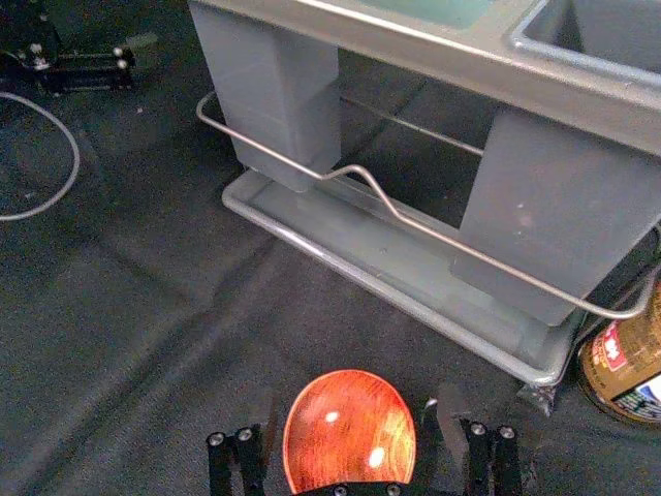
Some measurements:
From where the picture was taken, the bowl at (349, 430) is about 20.2 cm away.
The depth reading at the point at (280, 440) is 22.0 cm.
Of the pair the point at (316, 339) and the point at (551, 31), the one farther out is the point at (316, 339).
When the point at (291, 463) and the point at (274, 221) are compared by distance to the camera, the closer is the point at (291, 463).
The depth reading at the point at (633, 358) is 17.6 cm.
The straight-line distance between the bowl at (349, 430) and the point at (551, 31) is 18.9 cm.
